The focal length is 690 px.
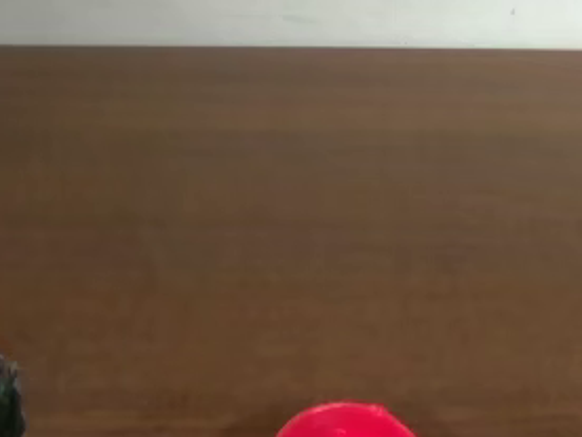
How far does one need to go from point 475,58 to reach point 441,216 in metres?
0.239

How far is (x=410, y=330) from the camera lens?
1.071ft

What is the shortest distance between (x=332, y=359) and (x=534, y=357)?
92 millimetres

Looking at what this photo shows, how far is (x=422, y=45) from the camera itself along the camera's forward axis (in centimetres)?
59.6

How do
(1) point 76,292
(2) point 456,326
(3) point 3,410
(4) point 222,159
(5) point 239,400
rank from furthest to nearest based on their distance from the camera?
(4) point 222,159, (1) point 76,292, (2) point 456,326, (5) point 239,400, (3) point 3,410

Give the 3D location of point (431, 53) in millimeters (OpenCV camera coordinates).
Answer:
(123, -144, 584)

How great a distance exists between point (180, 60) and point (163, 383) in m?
0.351

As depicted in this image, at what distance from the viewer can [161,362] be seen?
12.54 inches

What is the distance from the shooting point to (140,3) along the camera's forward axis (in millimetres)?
598

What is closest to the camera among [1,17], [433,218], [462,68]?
[433,218]

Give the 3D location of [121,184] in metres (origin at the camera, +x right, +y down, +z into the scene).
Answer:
(-0.105, -0.022, 0.437)

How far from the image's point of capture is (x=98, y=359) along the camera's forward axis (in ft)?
1.056

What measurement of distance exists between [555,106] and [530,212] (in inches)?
5.71

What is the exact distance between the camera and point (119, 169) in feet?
1.481

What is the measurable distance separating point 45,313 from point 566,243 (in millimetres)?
275

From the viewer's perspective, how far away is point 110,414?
298mm

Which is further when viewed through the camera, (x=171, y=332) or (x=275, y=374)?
(x=171, y=332)

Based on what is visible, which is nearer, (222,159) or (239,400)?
(239,400)

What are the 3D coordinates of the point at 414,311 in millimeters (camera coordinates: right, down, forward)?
(61, 45, 335)

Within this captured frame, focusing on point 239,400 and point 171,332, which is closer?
point 239,400

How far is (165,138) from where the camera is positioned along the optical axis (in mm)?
482

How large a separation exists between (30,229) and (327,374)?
201 millimetres

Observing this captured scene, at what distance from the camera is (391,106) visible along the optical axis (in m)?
0.509
